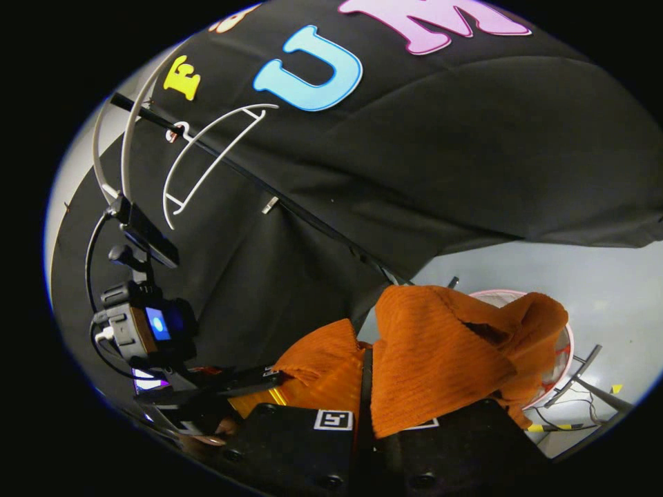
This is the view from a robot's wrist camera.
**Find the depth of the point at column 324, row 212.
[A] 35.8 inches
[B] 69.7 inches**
A

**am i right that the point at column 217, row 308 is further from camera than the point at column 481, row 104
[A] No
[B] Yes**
B

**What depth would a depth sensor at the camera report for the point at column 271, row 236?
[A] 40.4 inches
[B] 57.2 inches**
A

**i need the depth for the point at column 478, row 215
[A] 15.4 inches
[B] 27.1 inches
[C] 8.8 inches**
B

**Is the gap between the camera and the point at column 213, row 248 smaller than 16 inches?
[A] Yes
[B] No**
B

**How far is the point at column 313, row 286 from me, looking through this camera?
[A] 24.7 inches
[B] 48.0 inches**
B

